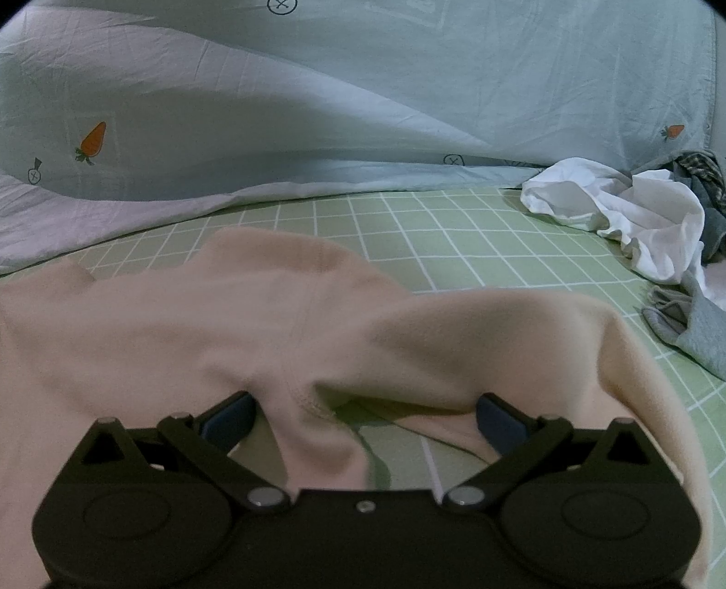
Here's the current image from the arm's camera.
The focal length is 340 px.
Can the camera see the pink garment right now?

Yes

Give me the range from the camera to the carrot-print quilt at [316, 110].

0.311m

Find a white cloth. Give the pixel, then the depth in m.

[637, 216], 0.300m

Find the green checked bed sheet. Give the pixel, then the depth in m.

[476, 243], 0.278m

